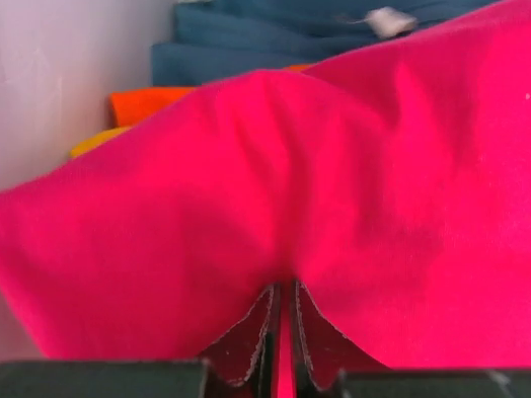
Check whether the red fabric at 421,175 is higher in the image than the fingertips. Yep.
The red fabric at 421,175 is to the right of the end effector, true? Yep.
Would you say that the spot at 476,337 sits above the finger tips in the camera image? Nope.
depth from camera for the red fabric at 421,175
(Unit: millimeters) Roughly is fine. ~130 mm.
